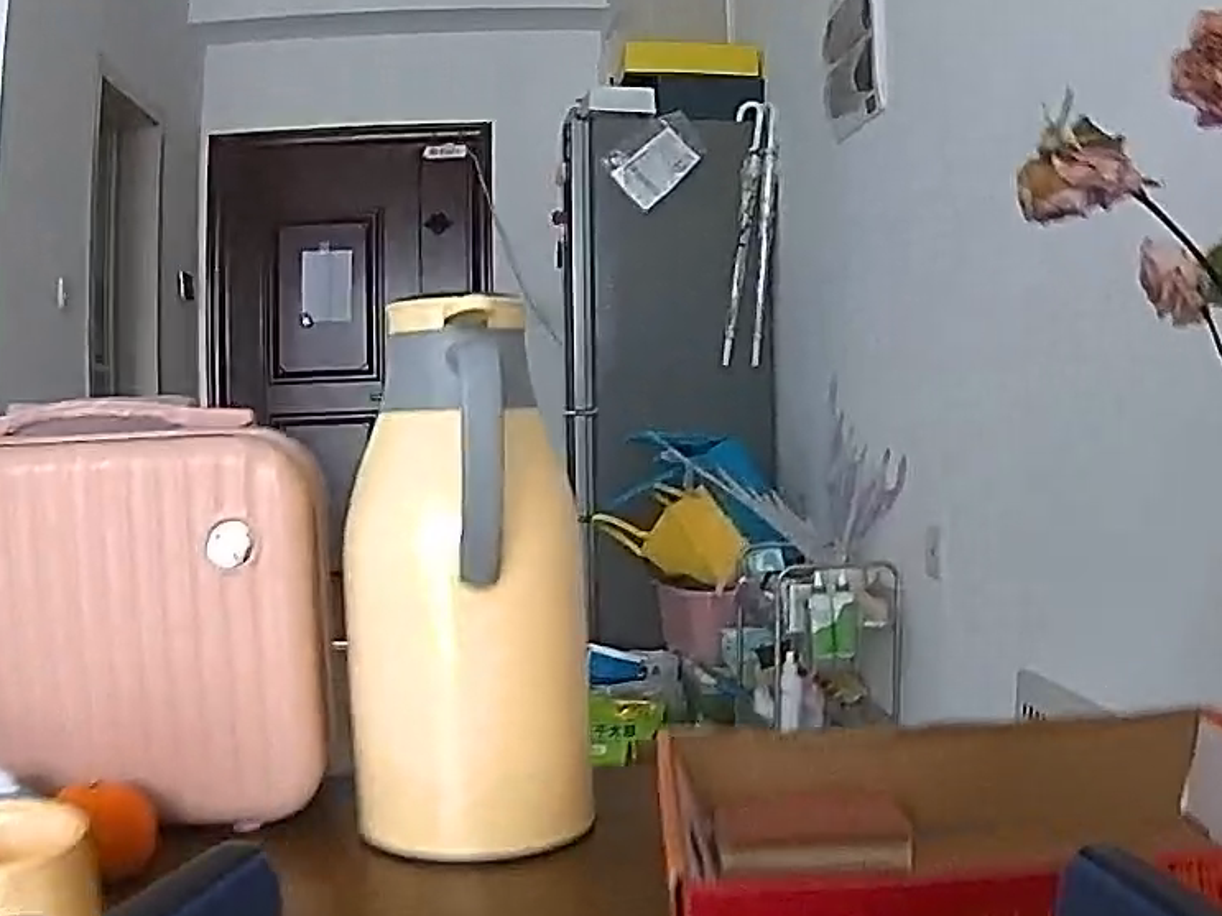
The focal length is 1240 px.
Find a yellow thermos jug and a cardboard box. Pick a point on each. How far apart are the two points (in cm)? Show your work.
Yellow thermos jug: pixel (466, 633), depth ≈ 65.1 cm
Cardboard box: pixel (1196, 798), depth ≈ 67.1 cm
Difference in the image plane ≈ 43.1 cm
Depth difference = 67.1 - 65.1 = 2.0 cm
Distance = √(difference in the image plane² + depth difference²) = √(43.1² + 2.0²) = 43.1 cm
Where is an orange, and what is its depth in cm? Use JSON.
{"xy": [119, 813], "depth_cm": 61.2}
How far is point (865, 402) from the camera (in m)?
2.57
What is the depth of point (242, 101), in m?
4.58
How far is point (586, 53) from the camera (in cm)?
472.7
